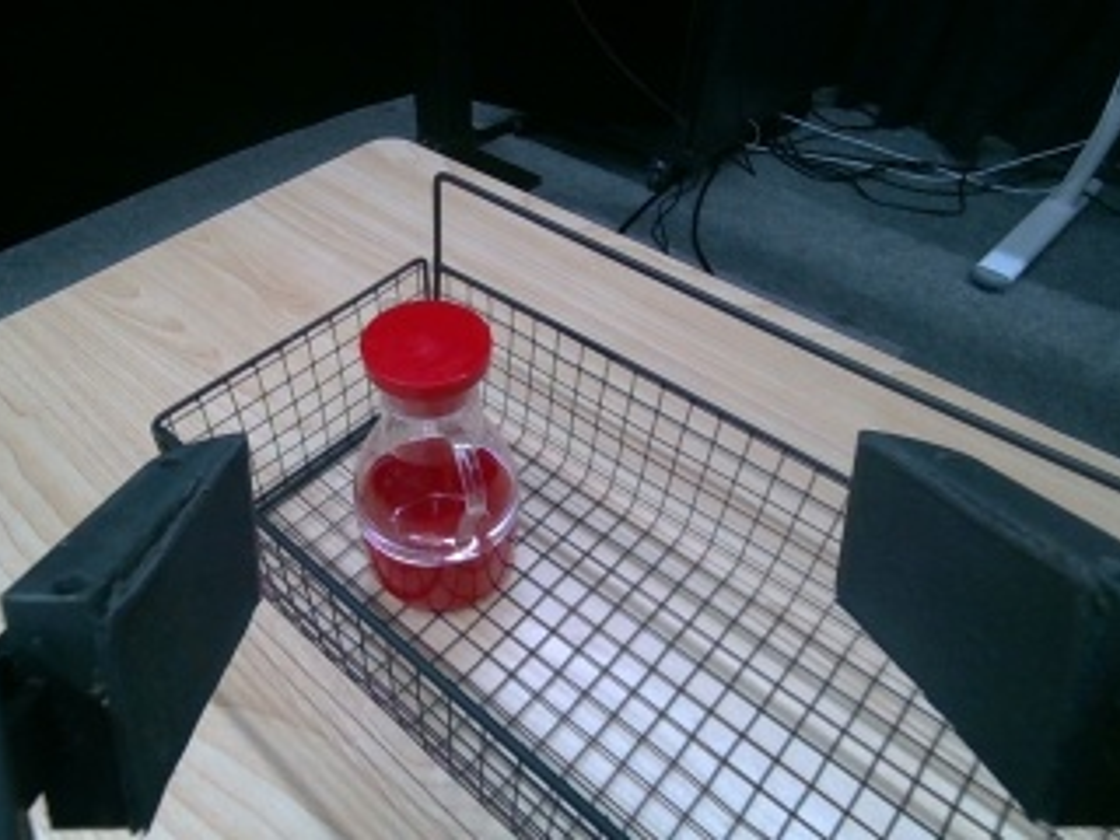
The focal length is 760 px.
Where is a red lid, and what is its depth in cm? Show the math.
Pixel: (428, 341)
Edge pixels: (362, 351), (488, 351)
Span in the image = 488 − 362 = 126 px
True span ≈ 4.0 cm
Distance = focal length × true span / span in the image = 760 × 4.0 / 126 = 24.1 cm
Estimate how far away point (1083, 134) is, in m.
1.663
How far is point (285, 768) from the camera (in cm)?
26.9
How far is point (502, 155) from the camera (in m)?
1.872
